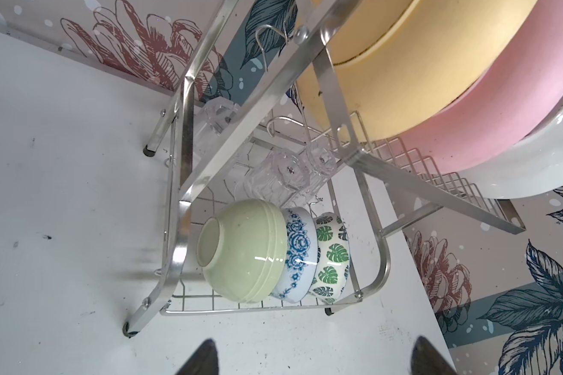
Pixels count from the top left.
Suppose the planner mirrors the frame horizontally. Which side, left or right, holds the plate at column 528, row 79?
left

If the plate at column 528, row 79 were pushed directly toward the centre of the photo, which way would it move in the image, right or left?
left

